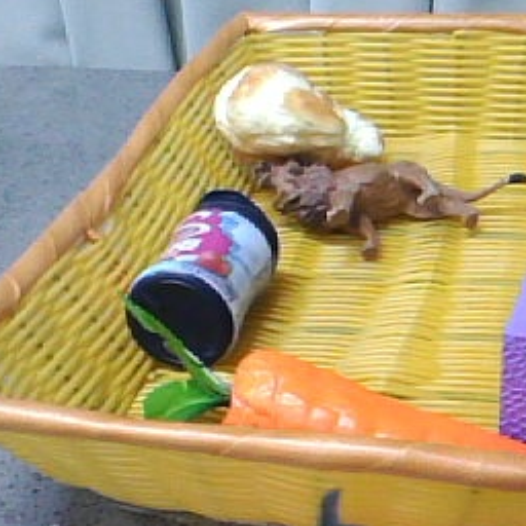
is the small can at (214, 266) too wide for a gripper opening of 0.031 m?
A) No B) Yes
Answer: B)
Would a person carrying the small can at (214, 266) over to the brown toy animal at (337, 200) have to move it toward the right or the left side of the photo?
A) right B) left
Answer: A)
